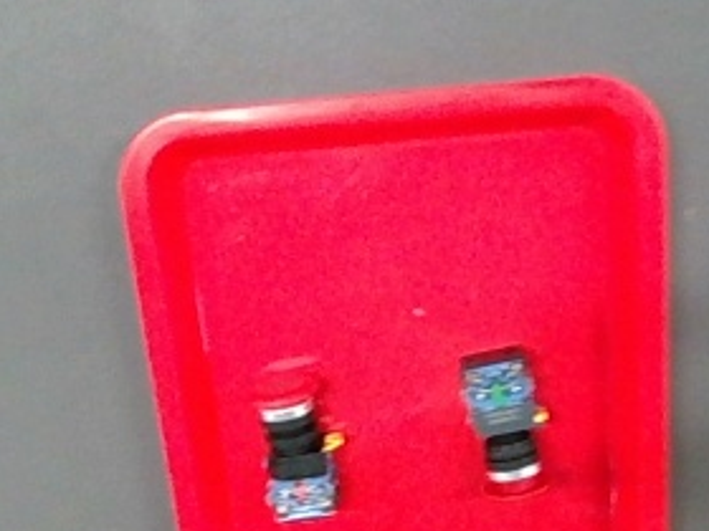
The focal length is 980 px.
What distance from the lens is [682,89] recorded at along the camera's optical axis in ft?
1.618

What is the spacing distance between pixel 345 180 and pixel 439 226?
0.053m

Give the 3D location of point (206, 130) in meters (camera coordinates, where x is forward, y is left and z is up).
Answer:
(0.494, 0.071, 0.064)

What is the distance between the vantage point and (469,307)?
51.9 cm

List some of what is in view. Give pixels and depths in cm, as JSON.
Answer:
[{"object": "red tray", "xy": [401, 251], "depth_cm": 51.7}]

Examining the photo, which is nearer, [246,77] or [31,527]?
[246,77]

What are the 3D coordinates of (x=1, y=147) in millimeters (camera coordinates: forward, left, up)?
(525, 180, 58)

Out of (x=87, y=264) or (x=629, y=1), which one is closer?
(x=629, y=1)

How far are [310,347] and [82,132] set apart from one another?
0.521 ft

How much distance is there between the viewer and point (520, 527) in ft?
1.766

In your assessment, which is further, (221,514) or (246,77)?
(221,514)

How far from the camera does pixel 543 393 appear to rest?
1.720 feet

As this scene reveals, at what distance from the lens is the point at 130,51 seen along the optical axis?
0.511 m

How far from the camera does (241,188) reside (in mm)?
517

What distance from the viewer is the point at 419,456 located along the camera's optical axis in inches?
21.11

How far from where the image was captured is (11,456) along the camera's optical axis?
0.555m

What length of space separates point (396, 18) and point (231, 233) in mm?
135

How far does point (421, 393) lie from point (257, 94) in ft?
0.577
